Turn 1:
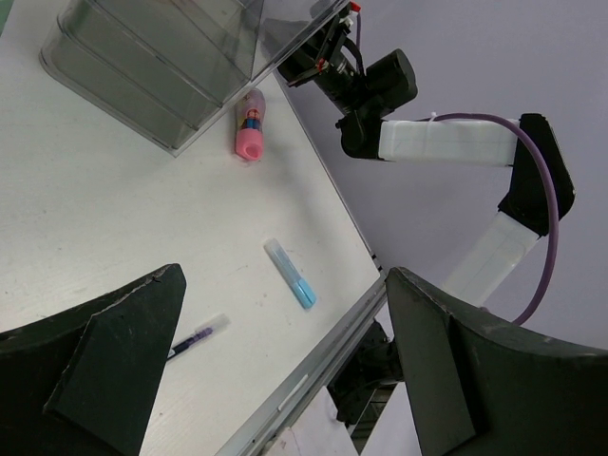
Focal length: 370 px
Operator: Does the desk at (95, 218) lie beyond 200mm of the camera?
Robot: yes
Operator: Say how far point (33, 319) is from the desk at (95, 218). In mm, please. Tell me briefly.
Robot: The distance from point (33, 319) to the desk at (95, 218) is 114mm.
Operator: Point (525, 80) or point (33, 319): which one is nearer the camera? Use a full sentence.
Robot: Weighing point (525, 80) against point (33, 319) for camera distance, the nearer is point (33, 319).
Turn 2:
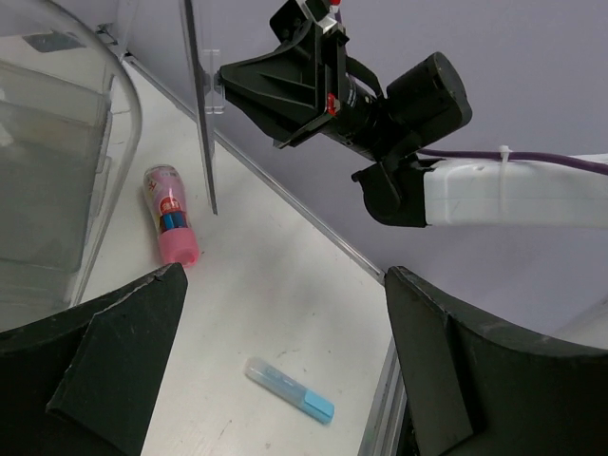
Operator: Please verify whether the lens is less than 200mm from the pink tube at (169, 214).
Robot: no
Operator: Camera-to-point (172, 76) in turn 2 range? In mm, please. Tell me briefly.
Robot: Measured from the camera, point (172, 76) in turn 2 is 665mm away.
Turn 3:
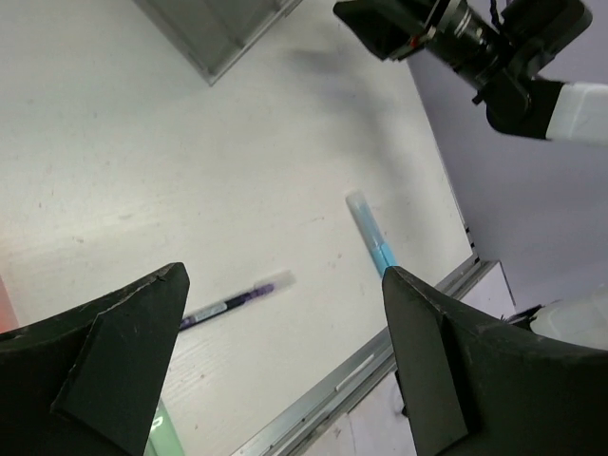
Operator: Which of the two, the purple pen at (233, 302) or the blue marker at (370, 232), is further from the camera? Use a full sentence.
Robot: Between the blue marker at (370, 232) and the purple pen at (233, 302), the one that lies farther from the camera is the blue marker.
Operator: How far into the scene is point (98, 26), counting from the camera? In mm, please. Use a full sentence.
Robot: From where the picture was taken, point (98, 26) is about 304mm away.
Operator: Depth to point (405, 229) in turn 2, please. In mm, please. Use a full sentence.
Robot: Along the camera's viewing axis, point (405, 229) in turn 2 is 661mm out.
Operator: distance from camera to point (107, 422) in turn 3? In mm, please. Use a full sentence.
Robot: Relative to the camera, point (107, 422) in turn 3 sits at a depth of 90mm.
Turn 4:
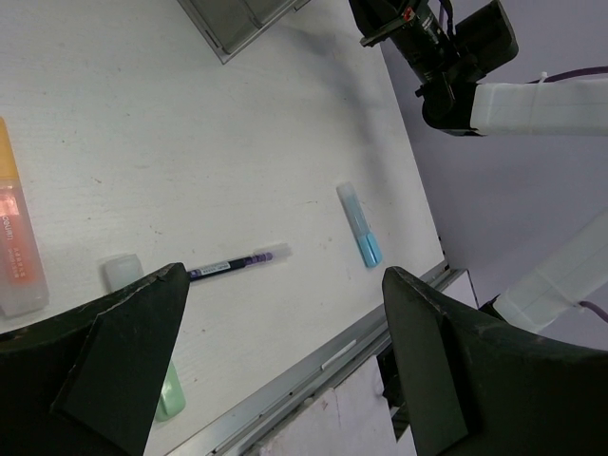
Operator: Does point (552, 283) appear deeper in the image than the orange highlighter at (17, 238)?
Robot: yes
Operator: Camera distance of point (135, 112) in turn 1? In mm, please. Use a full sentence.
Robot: Point (135, 112) in turn 1 has a depth from the camera of 440mm.
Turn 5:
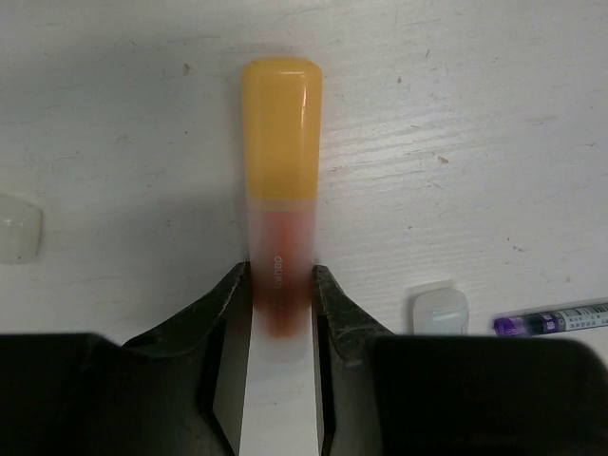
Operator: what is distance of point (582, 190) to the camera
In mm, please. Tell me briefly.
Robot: Point (582, 190) is at a depth of 149mm.
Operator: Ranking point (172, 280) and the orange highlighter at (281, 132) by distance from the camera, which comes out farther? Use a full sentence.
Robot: Between point (172, 280) and the orange highlighter at (281, 132), the object deeper in the scene is point (172, 280).
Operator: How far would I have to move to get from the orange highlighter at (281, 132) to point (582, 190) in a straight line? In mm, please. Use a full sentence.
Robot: The orange highlighter at (281, 132) and point (582, 190) sit about 127mm from each other.
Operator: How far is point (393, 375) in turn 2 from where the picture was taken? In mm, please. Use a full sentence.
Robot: The range from the camera to point (393, 375) in turn 2 is 547mm.
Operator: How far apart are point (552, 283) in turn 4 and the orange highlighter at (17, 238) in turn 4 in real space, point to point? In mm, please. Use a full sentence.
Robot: Going straight from point (552, 283) in turn 4 to the orange highlighter at (17, 238) in turn 4 covers 496mm.
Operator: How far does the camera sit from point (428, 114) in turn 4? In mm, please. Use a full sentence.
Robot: From where the picture was taken, point (428, 114) in turn 4 is about 485mm away.
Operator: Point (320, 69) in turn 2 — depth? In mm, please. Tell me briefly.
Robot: Point (320, 69) in turn 2 appears at a camera distance of 309mm.
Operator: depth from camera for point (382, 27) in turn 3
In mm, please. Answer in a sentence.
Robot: The camera's distance to point (382, 27) in turn 3 comes out to 408mm.
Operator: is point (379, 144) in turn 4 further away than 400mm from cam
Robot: yes
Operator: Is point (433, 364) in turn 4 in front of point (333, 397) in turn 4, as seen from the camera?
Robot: yes
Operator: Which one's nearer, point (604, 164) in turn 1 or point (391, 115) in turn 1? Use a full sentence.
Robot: Of point (604, 164) in turn 1 and point (391, 115) in turn 1, the one in front from the camera's view is point (604, 164) in turn 1.
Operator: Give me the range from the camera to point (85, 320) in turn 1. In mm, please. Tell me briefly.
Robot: Point (85, 320) in turn 1 sits 88mm from the camera.
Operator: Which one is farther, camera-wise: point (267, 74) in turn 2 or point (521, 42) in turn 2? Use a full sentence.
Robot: Of point (267, 74) in turn 2 and point (521, 42) in turn 2, the more distant from the viewpoint is point (521, 42) in turn 2.
